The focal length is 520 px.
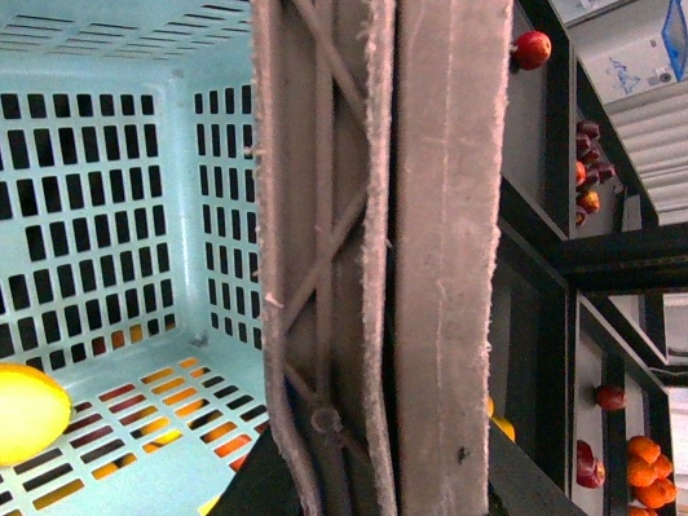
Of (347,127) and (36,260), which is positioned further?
(36,260)

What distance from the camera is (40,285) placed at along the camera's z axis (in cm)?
30.6

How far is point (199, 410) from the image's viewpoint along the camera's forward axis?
31.8 centimetres

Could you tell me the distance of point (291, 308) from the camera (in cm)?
7.3

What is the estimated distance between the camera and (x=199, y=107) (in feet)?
1.067

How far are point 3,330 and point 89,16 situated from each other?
189 mm

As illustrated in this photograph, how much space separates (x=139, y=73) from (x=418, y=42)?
0.971 feet

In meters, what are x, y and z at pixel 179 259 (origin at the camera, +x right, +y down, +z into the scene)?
(-0.119, 0.001, 0.369)

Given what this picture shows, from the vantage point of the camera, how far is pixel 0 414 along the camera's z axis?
25.1 centimetres

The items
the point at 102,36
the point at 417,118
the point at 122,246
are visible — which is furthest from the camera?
the point at 122,246

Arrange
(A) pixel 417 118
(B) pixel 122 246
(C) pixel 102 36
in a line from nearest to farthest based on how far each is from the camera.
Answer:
1. (A) pixel 417 118
2. (C) pixel 102 36
3. (B) pixel 122 246

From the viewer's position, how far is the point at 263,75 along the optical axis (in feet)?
0.223

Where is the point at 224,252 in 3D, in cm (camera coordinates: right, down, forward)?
(-8.1, -0.3, 34.9)

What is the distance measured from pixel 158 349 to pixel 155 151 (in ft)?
0.463

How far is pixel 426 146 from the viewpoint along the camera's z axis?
0.067 meters

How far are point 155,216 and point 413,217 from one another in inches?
12.55

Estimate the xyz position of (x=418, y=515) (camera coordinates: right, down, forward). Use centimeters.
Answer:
(1.0, 3.4, 6.7)

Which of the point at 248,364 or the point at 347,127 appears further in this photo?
the point at 248,364

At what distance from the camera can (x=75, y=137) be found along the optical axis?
0.304m

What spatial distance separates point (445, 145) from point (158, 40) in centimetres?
24.5

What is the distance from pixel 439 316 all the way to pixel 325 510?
3.3 cm

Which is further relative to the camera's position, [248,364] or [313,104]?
[248,364]

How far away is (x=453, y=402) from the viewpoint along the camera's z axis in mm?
67
